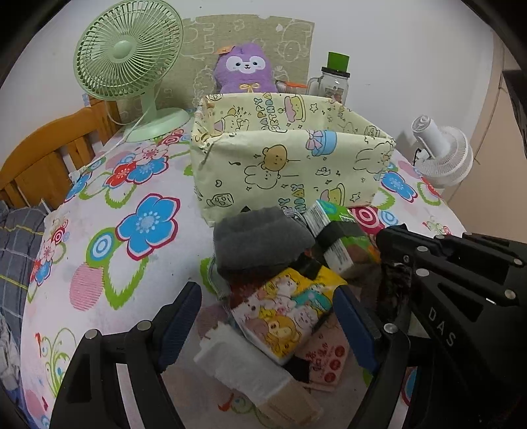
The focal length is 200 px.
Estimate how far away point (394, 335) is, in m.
0.061
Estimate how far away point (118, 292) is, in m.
0.150
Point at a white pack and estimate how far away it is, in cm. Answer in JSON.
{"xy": [250, 373], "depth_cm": 10.8}
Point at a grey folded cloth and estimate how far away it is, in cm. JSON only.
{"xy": [257, 241], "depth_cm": 16.0}
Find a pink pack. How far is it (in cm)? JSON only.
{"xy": [323, 360], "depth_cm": 12.3}
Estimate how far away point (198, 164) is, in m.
0.142
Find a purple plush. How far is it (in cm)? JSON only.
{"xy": [245, 71], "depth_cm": 34.9}
